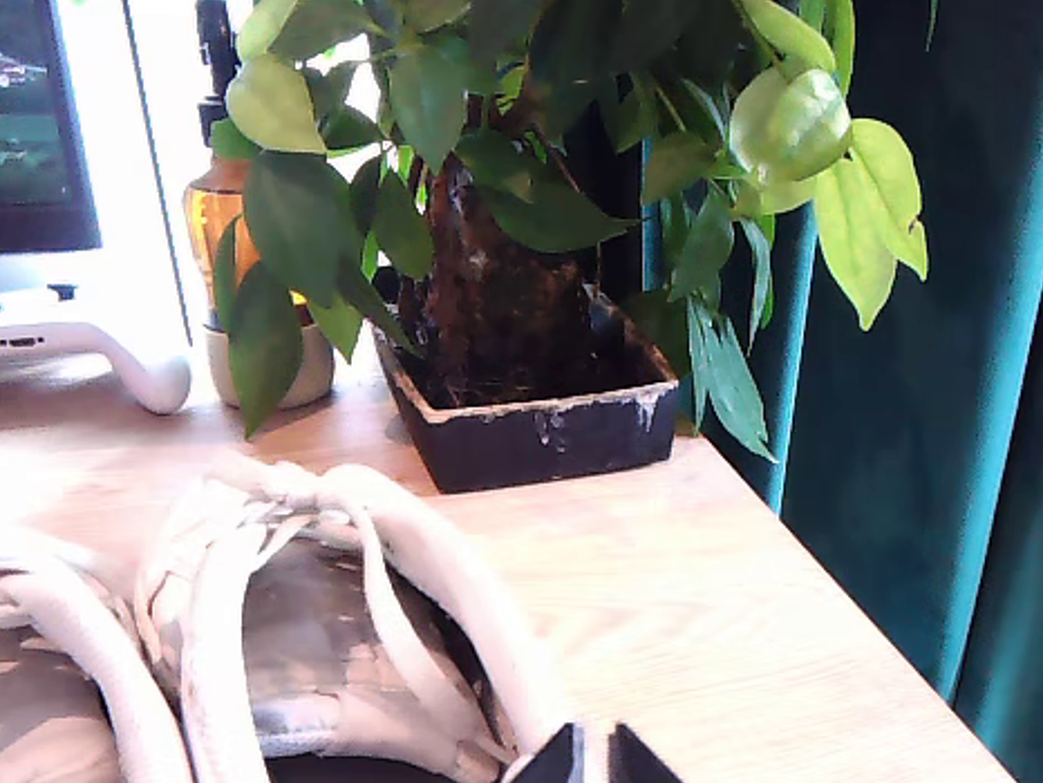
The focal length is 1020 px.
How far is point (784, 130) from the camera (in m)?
0.362
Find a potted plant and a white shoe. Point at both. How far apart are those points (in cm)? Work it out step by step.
Potted plant: pixel (759, 164), depth ≈ 37.4 cm
White shoe: pixel (323, 658), depth ≈ 25.1 cm
Offset across the image ≈ 21.1 cm
Depth offset = 37.4 - 25.1 = 12.3 cm
Distance = √(offset across the image² + depth offset²) = √(21.1² + 12.3²) = 24.4 cm
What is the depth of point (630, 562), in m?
0.415
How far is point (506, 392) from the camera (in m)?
0.526
